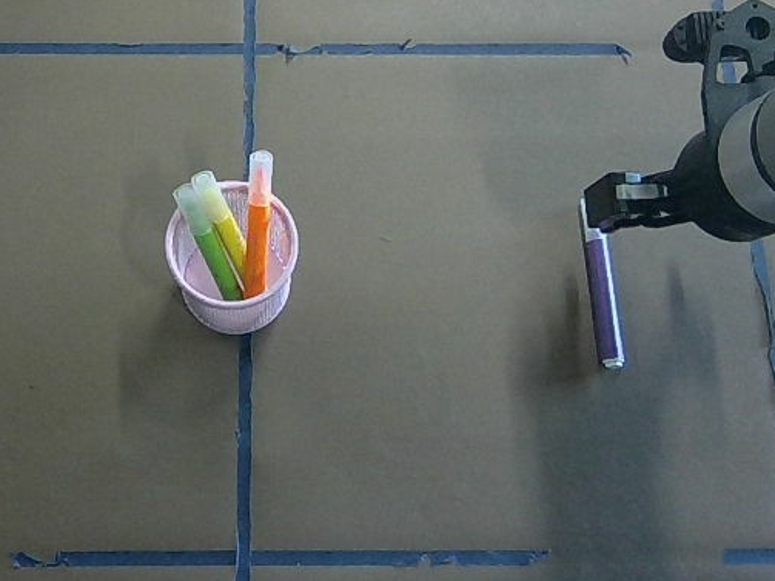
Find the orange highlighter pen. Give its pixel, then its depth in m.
(258, 196), 0.741 m
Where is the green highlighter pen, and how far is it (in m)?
(188, 202), 0.735 m
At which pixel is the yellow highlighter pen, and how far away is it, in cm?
(218, 205), 75.0 cm
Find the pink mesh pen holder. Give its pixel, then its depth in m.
(262, 315), 0.803 m
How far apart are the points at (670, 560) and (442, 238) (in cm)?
27.9
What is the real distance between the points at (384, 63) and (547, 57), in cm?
13.7
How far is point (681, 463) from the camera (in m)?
0.78
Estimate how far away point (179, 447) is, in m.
0.78
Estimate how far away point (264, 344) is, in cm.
81.0
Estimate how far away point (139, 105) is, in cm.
87.8
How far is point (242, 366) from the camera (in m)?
0.80
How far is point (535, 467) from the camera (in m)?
0.78
